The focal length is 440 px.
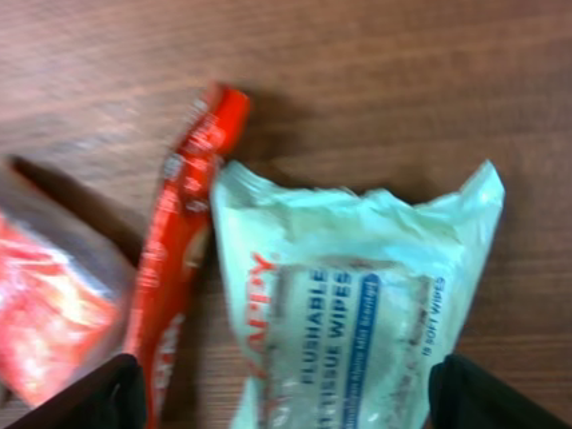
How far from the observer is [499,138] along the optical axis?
0.423 feet

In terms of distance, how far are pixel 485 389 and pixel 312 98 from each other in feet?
0.312

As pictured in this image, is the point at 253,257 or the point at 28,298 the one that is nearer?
the point at 253,257

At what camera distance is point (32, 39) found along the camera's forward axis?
14.9 cm

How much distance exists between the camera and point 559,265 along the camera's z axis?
0.433 feet

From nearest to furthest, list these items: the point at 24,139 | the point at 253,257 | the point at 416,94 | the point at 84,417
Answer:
1. the point at 84,417
2. the point at 253,257
3. the point at 416,94
4. the point at 24,139

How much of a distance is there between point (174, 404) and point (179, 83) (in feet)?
0.383

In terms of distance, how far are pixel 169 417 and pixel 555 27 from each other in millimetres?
184

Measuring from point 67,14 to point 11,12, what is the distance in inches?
0.83

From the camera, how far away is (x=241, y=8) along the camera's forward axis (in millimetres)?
136

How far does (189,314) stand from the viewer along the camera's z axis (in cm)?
15.6

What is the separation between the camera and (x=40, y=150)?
6.11 inches

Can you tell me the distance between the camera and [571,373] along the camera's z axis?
0.136 metres

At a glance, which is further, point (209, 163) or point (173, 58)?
point (173, 58)

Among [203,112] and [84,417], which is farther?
[203,112]

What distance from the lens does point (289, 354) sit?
0.361ft

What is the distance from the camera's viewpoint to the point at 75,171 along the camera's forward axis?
154 millimetres

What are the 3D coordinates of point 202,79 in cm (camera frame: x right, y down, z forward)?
(-2.7, -4.4, 14.1)

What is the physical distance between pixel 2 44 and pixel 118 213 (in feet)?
0.230

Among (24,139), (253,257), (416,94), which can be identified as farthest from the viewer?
(24,139)

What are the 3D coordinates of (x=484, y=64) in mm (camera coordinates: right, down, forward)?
(58, -44, 126)

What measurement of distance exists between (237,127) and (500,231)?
0.086 metres

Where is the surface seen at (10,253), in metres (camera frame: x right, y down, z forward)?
(-0.084, 0.012, 0.132)
